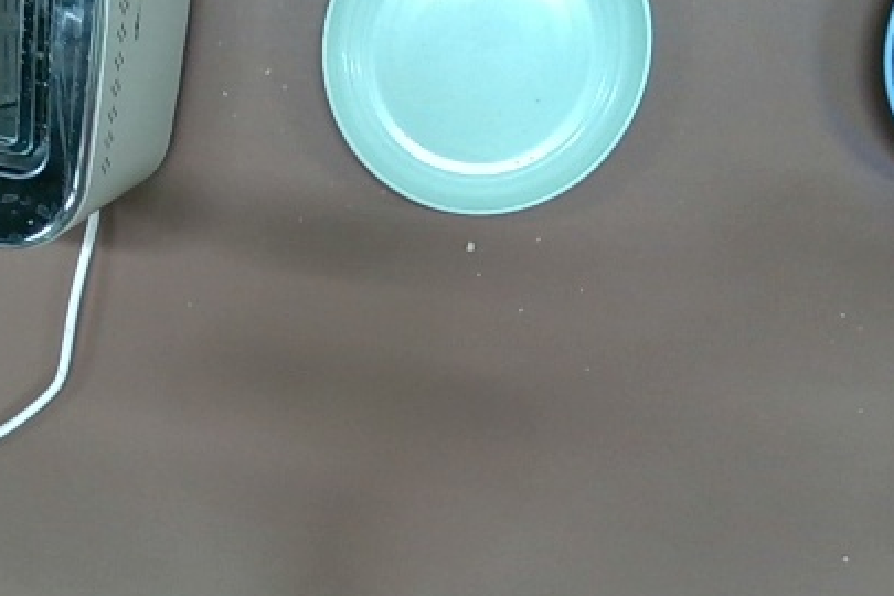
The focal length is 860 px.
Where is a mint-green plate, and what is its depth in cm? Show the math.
Location: (488, 23)
Opposite edges: (323, 45), (650, 45)
Apparent size = 650 − 323 = 327 px
True size ≈ 19.8 cm
Distance = focal length × true size / apparent size = 860 × 19.8 / 327 = 52.1 cm
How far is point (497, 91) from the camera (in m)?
0.54
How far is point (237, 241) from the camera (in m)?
0.60
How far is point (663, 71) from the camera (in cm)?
53.7
